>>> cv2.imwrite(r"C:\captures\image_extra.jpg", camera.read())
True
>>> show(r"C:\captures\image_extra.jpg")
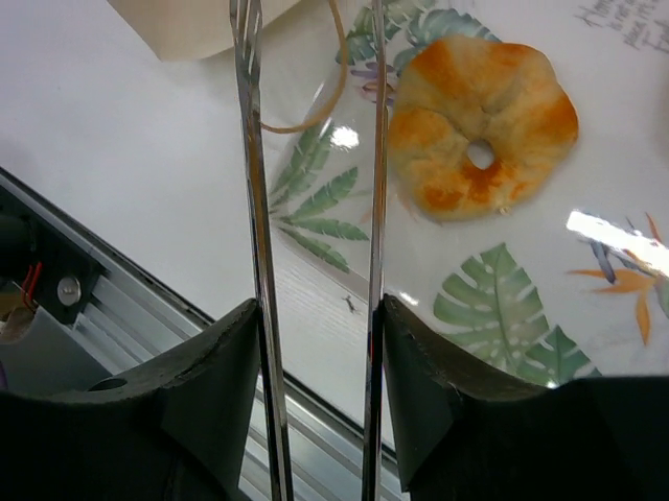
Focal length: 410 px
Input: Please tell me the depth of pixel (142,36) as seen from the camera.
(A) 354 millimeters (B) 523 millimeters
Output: A
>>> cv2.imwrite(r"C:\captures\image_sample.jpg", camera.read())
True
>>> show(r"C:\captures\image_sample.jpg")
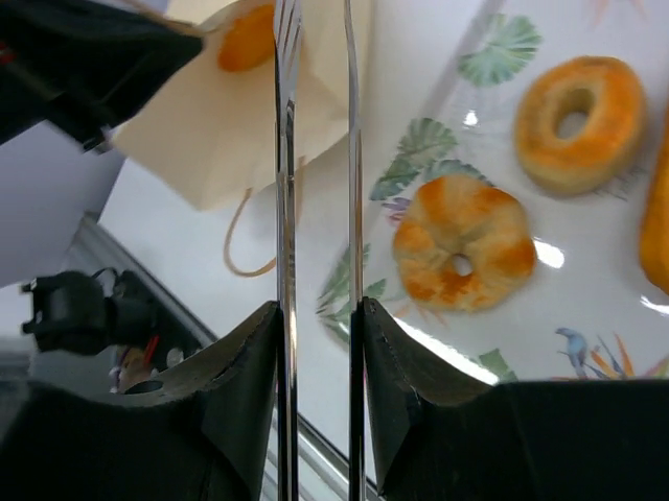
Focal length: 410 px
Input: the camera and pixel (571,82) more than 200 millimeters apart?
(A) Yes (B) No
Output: A
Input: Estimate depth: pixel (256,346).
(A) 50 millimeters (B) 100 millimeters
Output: B
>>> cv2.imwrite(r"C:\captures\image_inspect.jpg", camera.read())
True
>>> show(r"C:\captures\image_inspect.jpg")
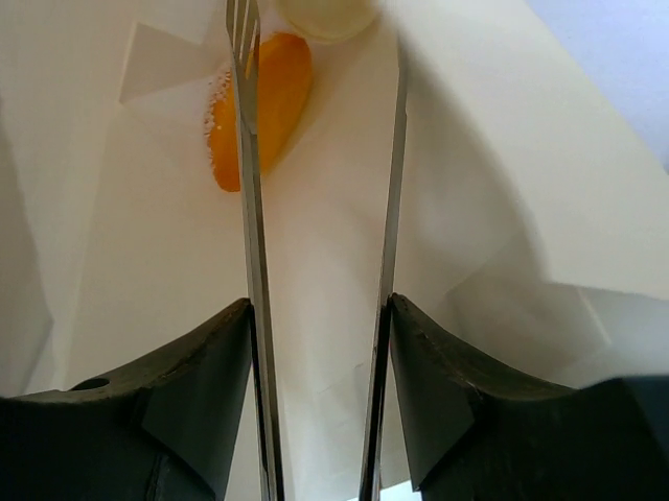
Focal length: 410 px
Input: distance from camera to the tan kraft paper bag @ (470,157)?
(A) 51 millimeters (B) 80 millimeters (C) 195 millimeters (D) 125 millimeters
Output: C
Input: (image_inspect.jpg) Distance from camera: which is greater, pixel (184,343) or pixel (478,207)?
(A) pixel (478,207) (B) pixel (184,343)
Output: A
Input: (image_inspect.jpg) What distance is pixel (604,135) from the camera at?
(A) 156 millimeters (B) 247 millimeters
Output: A
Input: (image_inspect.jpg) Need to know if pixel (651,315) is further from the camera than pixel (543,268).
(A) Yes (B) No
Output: B
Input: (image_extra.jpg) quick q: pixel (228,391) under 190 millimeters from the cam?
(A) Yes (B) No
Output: A
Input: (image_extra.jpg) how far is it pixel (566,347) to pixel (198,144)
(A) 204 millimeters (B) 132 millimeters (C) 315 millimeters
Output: C
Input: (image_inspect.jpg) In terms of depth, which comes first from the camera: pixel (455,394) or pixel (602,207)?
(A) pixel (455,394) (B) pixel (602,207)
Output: A
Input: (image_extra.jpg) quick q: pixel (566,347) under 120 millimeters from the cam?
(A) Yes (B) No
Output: B
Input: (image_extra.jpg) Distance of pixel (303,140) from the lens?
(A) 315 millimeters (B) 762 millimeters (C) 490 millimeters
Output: A
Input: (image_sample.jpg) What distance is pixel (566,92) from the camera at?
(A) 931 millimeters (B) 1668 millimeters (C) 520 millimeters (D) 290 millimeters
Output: D
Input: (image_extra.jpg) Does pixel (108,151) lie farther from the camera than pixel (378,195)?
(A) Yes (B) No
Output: A
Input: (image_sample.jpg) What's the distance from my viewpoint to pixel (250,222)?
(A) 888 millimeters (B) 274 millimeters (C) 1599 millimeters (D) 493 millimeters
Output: D
